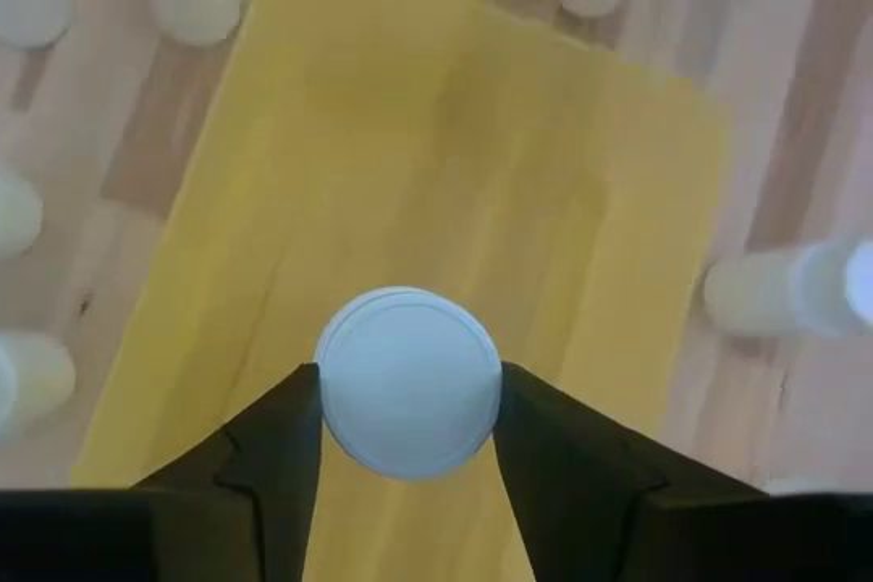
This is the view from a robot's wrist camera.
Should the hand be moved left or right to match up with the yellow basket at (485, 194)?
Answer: right
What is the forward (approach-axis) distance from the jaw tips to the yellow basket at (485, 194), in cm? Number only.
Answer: 16.0
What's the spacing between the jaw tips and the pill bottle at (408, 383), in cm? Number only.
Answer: 0.9
